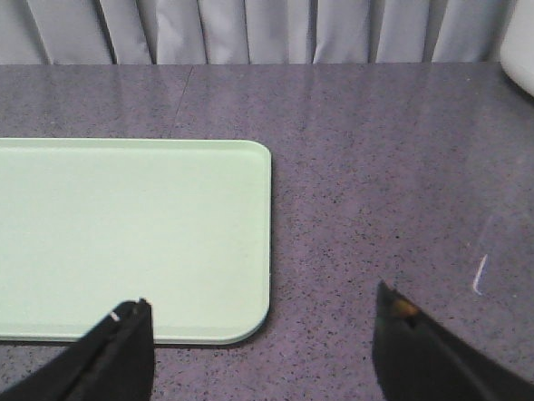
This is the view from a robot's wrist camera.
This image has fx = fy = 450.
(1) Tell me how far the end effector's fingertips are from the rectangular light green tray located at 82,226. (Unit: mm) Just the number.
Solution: 331
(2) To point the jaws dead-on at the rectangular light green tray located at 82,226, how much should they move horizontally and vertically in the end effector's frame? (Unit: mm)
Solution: 159 to the left, 89 down
